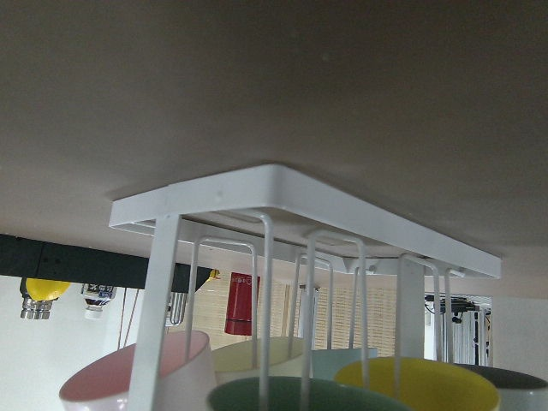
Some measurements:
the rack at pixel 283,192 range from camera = 12.8 centimetres
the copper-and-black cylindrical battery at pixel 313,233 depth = Not visible
